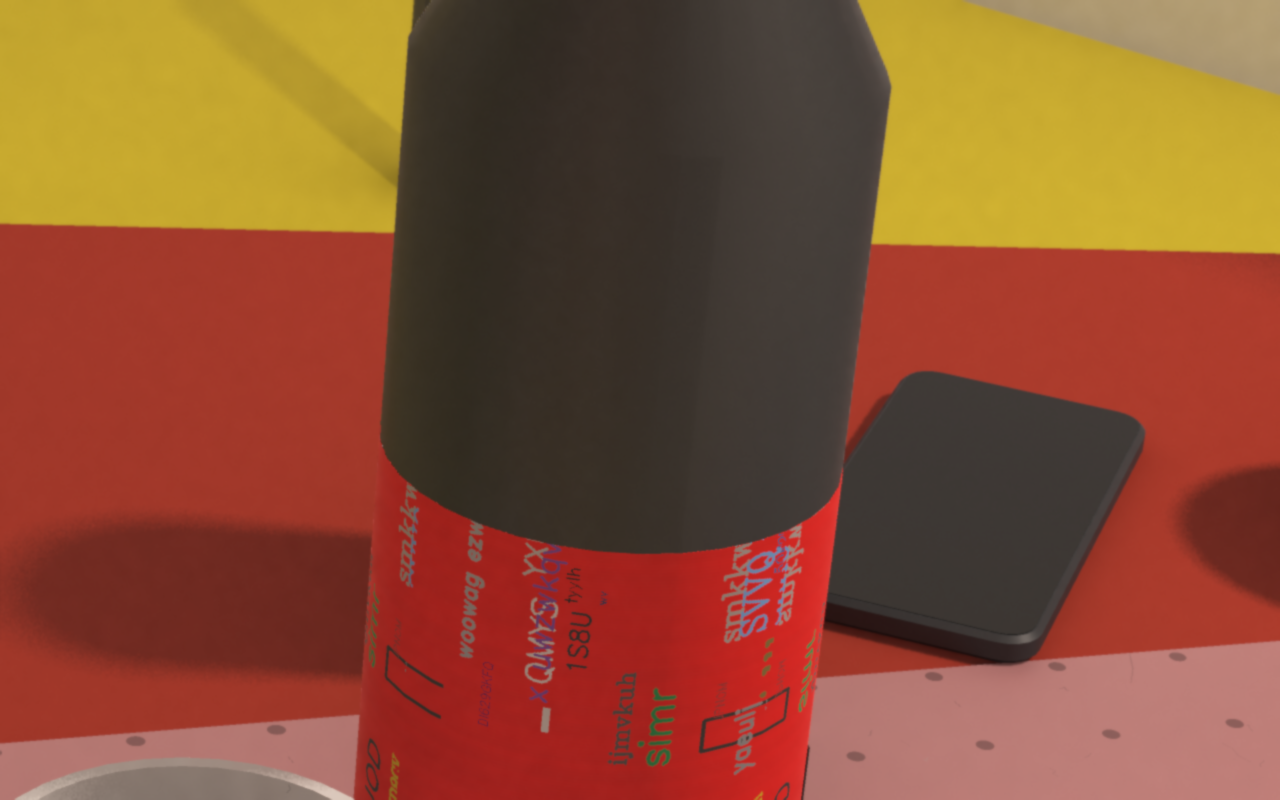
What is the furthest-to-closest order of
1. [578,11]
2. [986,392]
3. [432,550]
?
[986,392] > [432,550] > [578,11]

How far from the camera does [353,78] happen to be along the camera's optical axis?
3906mm

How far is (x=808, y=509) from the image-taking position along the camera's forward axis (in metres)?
0.723

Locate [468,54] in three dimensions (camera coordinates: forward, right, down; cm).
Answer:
(68.6, -3.0, -6.0)

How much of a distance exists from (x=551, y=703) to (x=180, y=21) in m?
3.347

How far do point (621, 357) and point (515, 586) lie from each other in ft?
0.167

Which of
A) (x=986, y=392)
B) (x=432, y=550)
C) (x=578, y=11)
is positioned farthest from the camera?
(x=986, y=392)

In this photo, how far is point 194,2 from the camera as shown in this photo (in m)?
4.059

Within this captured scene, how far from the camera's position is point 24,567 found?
3.289 feet

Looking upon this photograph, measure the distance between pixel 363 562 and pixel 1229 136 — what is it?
3.055 m

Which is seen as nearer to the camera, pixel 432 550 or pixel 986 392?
pixel 432 550

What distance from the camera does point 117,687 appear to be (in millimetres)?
952

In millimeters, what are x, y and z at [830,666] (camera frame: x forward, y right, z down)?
(995, 48, 67)

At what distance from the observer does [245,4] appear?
4.068 metres

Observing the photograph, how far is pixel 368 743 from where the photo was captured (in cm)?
75.6

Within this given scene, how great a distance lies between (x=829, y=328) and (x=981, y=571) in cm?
33.4

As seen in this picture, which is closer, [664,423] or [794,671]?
[664,423]

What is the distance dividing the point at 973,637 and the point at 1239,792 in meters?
0.084

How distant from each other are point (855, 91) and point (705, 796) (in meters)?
0.137

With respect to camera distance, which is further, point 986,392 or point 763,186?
point 986,392

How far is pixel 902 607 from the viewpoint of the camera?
100.8 centimetres

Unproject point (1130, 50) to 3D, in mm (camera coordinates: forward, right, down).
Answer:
(4191, 523, -373)

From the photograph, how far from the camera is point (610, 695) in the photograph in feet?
2.354
